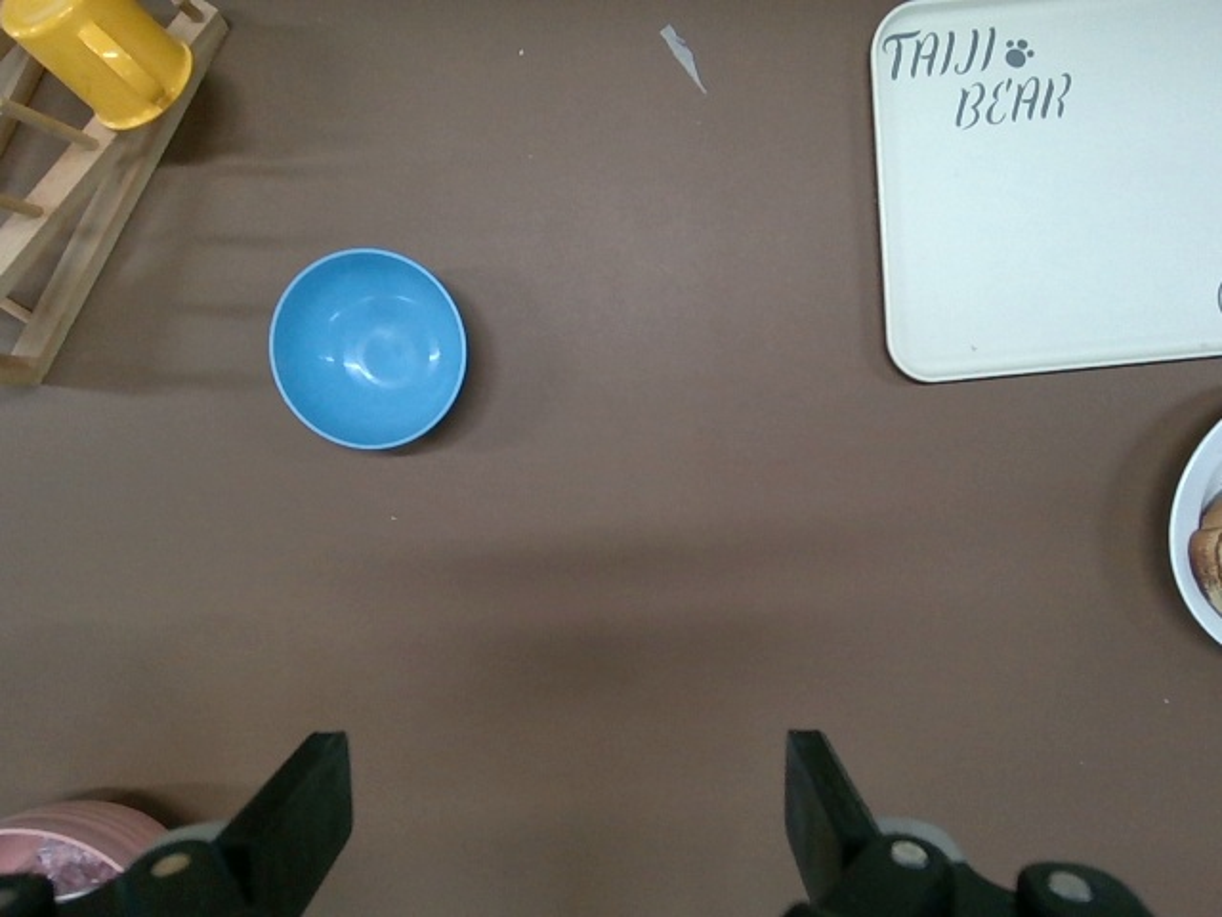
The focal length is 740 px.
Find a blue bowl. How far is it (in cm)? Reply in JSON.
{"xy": [367, 344], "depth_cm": 53.7}
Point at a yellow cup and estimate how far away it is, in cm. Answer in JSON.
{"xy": [104, 48], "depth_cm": 43.0}
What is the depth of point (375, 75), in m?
0.528
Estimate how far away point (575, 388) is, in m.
0.550
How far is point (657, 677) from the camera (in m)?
0.572
